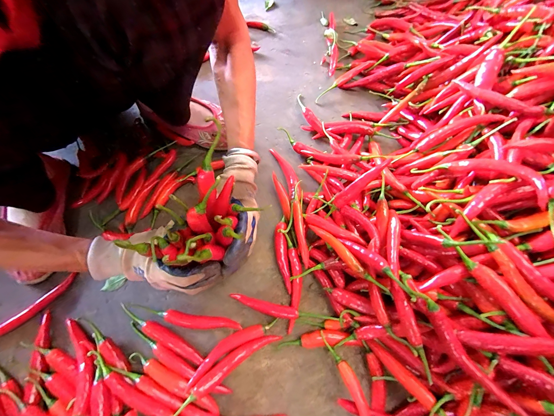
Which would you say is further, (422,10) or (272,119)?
(422,10)

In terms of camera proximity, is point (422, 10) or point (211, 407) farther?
point (422, 10)

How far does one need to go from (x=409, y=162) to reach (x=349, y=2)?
1.909 ft

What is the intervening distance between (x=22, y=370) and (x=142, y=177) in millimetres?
317

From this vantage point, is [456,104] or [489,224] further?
[456,104]

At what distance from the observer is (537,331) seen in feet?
0.804

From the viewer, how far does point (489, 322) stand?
27.4 cm

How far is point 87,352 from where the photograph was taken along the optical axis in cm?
31.9

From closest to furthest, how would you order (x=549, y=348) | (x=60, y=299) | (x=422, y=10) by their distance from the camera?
(x=549, y=348), (x=60, y=299), (x=422, y=10)

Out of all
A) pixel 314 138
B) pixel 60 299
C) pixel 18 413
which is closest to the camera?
pixel 18 413

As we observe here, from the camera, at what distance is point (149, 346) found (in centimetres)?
33.8

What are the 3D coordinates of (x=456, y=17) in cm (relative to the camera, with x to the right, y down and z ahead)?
(39.8, -42.2, 51.8)

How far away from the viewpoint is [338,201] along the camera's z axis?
371mm

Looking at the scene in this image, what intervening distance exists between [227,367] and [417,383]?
9.46 inches

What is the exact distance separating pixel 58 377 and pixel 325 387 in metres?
0.362

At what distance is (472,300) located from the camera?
0.970 ft

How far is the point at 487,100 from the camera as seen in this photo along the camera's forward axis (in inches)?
14.26

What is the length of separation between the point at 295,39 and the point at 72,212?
635 mm

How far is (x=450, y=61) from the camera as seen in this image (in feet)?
1.416

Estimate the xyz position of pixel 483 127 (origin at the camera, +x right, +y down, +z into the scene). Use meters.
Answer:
(0.314, -0.122, 0.356)

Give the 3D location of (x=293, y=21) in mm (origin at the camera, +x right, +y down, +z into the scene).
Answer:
(46, -513, 641)

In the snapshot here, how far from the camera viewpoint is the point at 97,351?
1.057 feet

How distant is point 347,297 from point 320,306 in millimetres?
49
